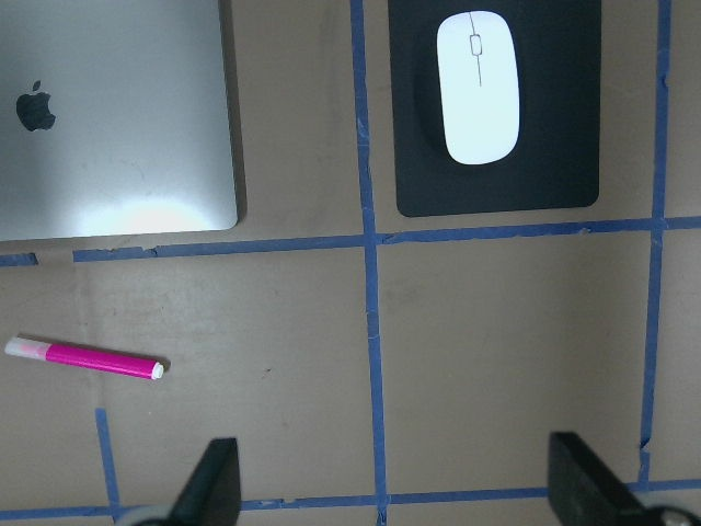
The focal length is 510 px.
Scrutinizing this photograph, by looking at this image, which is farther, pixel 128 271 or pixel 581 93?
pixel 128 271

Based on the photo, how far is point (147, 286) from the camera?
1.423ft

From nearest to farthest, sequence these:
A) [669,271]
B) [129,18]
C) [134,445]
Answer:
[129,18]
[669,271]
[134,445]

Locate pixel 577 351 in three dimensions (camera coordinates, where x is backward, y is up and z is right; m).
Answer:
(-0.441, -0.076, 0.195)

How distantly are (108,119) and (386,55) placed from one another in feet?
0.735

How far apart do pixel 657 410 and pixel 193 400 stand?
412 millimetres

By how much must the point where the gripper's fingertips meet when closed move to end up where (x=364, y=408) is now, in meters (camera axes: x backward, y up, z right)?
(-0.292, -0.071, -0.002)

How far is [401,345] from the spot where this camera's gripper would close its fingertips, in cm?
28.3

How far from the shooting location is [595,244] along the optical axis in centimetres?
42.4

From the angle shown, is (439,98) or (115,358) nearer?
(439,98)

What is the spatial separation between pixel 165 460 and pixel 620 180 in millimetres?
463

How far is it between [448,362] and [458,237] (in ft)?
0.360

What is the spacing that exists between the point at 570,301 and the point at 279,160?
271mm

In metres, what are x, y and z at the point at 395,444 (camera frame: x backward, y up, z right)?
(-0.458, -0.163, 0.039)

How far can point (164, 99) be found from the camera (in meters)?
0.399

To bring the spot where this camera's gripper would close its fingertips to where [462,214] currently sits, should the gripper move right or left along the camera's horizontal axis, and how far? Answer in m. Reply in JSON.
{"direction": "right", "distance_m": 0.079}

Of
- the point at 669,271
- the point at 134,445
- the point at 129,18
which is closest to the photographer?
the point at 129,18

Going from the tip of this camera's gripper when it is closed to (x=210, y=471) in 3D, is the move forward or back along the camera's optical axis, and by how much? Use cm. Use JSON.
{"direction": "back", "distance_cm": 3.5}

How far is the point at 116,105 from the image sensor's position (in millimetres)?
400

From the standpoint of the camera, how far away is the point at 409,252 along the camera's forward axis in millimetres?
426

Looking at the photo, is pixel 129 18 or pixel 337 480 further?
pixel 337 480

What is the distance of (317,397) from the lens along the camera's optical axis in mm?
451

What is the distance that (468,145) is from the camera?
39.1 cm

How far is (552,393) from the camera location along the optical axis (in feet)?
1.470

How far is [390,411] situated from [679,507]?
28.6 cm

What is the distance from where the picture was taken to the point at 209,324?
0.439m

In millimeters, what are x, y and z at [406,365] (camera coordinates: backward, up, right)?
(-444, -89, 47)
